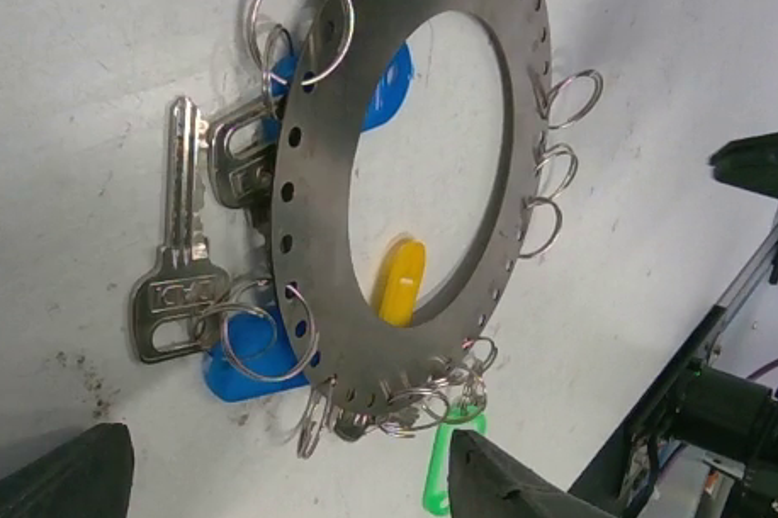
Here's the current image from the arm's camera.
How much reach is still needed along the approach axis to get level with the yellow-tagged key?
Looking down the gripper's axis, the fingertips are behind the yellow-tagged key by 7.4 centimetres.
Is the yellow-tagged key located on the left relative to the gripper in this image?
no
